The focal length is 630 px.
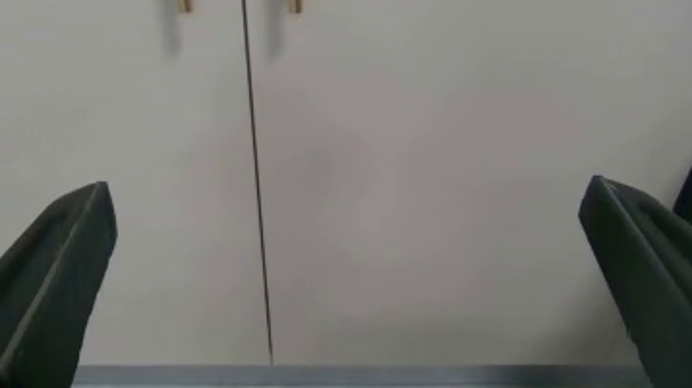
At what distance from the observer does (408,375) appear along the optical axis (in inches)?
35.30

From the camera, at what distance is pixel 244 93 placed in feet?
1.78

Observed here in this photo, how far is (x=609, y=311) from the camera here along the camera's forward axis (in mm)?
747

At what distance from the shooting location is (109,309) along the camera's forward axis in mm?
700

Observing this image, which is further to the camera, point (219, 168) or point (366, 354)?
point (366, 354)

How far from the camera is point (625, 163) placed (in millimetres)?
614

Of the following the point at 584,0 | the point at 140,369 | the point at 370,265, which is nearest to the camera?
the point at 584,0

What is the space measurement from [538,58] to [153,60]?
321mm

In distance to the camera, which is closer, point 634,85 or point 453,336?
point 634,85

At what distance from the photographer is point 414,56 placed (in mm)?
533

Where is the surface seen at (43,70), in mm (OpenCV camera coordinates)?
(-254, -104, 515)

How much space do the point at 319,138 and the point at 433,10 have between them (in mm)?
149

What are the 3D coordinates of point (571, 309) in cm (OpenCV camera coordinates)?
(26.2, 13.7, 74.6)

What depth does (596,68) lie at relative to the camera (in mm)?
551

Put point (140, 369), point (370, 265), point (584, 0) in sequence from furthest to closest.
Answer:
point (140, 369) → point (370, 265) → point (584, 0)

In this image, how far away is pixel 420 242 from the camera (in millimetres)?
665

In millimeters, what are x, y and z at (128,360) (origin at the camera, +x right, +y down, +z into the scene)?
(-273, 208, 758)

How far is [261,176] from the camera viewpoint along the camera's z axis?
1.974 feet

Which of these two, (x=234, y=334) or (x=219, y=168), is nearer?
(x=219, y=168)

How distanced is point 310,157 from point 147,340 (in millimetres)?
333

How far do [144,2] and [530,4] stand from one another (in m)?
0.30

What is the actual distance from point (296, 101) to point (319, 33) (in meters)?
0.07

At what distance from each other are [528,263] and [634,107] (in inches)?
7.90
